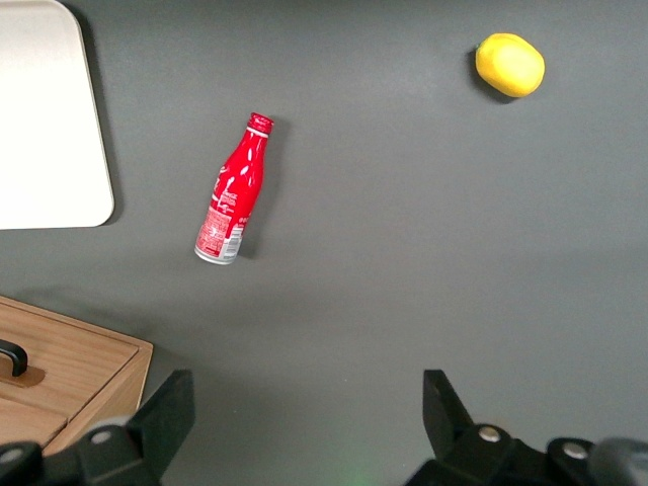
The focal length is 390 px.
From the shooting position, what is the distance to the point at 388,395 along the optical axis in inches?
22.83

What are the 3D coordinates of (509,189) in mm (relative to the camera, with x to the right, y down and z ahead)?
(232, -69, 498)

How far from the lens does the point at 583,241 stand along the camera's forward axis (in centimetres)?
51.4

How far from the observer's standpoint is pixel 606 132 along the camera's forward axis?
477 millimetres

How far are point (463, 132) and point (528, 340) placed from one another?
310mm

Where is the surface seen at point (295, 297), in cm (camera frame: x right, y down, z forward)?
(-4.6, 7.4, 54.1)

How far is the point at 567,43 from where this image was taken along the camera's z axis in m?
0.452

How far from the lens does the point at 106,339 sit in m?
0.544

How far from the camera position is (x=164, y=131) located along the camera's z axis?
0.485 meters

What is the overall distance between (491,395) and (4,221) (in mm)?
724

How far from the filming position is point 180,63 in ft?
1.522

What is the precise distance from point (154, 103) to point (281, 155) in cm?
16.8

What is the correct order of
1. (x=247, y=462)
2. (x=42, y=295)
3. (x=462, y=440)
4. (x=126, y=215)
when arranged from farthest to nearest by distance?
(x=247, y=462)
(x=42, y=295)
(x=126, y=215)
(x=462, y=440)

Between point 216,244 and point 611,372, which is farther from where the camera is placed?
point 611,372

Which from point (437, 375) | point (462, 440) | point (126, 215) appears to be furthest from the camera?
point (126, 215)

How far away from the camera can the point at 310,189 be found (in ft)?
1.646

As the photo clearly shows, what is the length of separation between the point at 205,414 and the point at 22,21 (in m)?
0.565

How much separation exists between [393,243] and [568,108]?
268mm

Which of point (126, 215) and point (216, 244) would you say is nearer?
point (216, 244)

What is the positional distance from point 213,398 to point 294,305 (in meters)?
0.199

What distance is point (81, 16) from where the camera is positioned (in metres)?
0.452

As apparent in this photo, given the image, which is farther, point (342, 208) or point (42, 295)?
point (42, 295)

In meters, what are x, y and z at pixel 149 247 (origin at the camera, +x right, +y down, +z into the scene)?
(-0.242, 0.005, 0.525)
